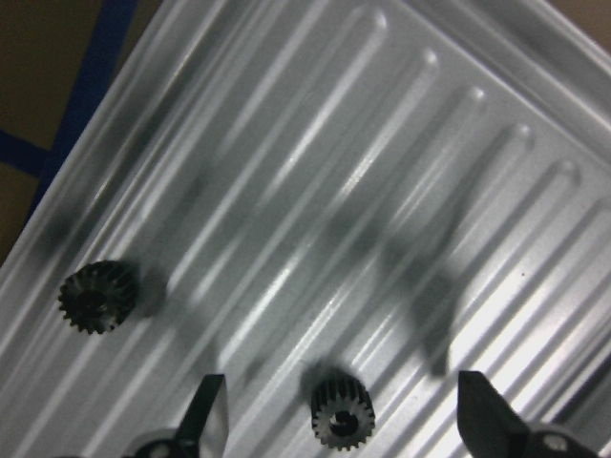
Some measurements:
Measured from the camera, the spot at pixel column 195, row 41 is 13.5 cm away.
As the crow flies, the spot at pixel column 242, row 274 to the spot at pixel column 64, row 269 is 5.9 cm.
Relative to the camera, the spot at pixel column 270, row 14 sits at a depth of 13.5 cm.
distance from the spot at pixel column 195, row 41 to the spot at pixel column 582, row 116 is roughly 12.3 cm
